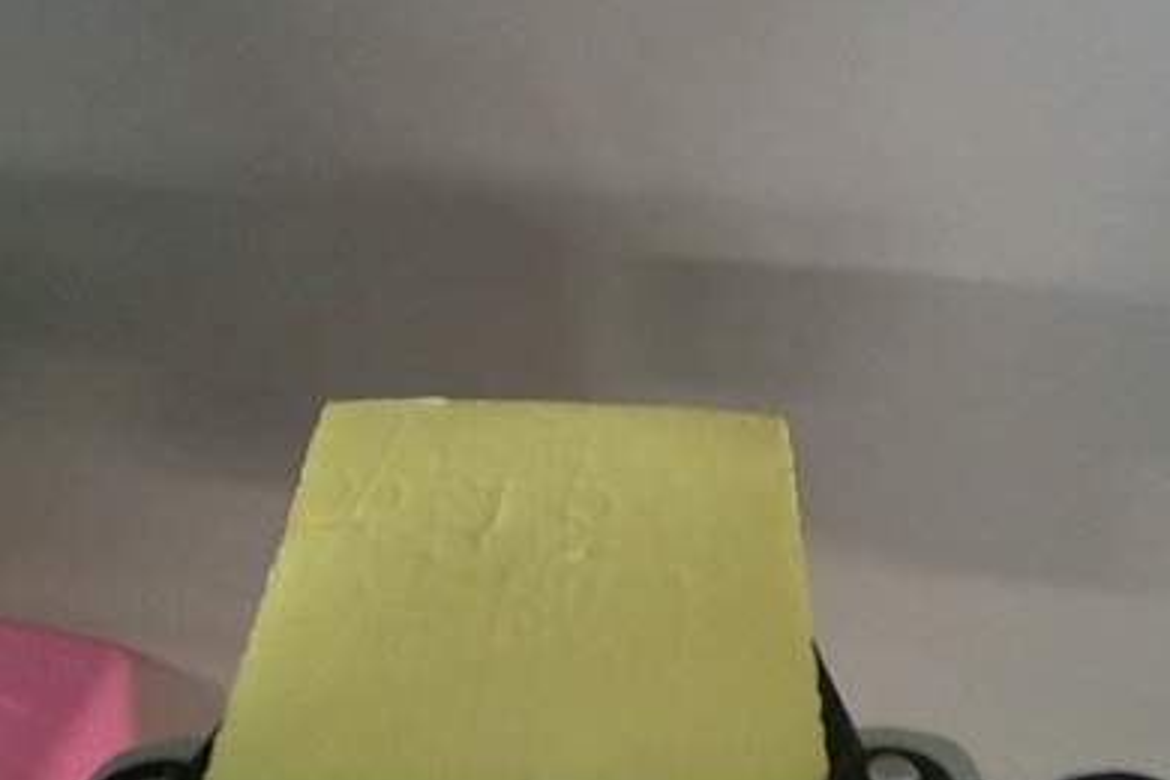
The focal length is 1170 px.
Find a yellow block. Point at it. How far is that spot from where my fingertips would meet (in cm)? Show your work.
Where the fingertips would meet: pixel (552, 655), depth ≈ 16.4 cm
Yellow block: pixel (523, 721), depth ≈ 11.1 cm
Ahead = object depth − fingertip depth = 11.1 − 16.4 = -5.3 cm
Right of the fingertips ≈ 0.1 cm
Down from the fingertips ≈ -1.3 cm
Distance = √(ahead² + right² + down²) = √((-5.3)² + 0.1² + (-1.3)²) = 5.5 cm
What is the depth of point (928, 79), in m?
0.192
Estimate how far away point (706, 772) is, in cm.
10.8
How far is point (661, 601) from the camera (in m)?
0.124
